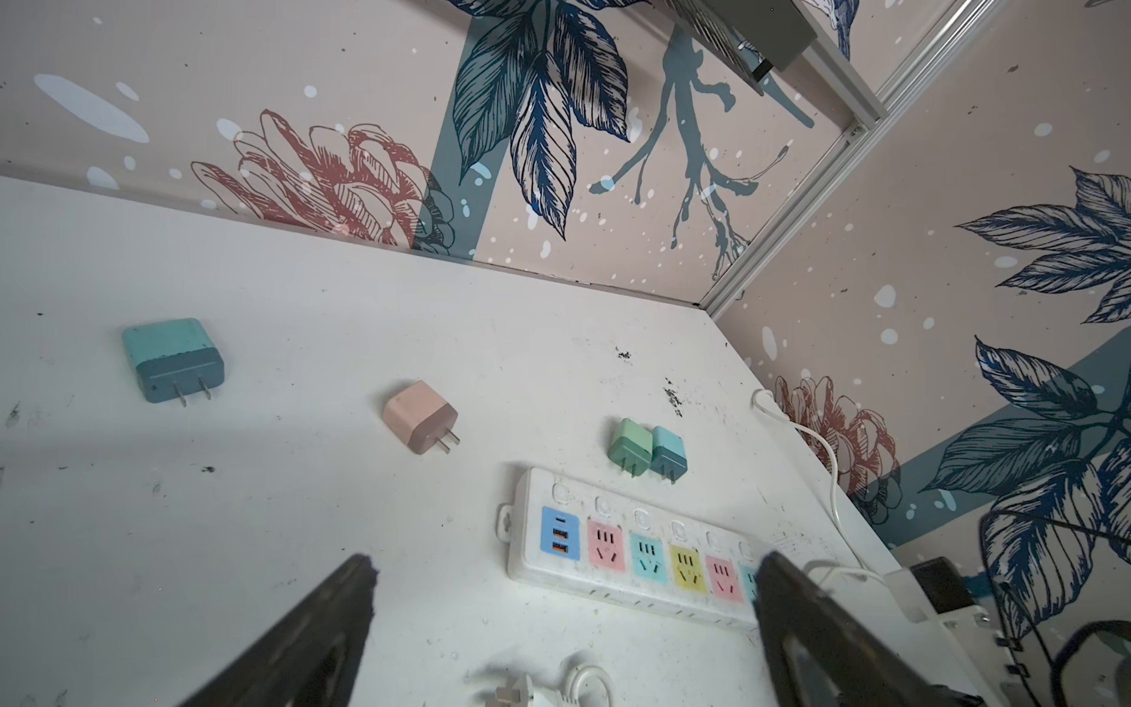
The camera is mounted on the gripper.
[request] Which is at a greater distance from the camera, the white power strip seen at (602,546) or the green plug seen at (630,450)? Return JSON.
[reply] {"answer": "green plug"}
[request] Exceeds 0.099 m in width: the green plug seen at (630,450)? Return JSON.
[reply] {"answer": false}
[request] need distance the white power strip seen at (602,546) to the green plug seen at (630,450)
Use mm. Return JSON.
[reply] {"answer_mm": 117}
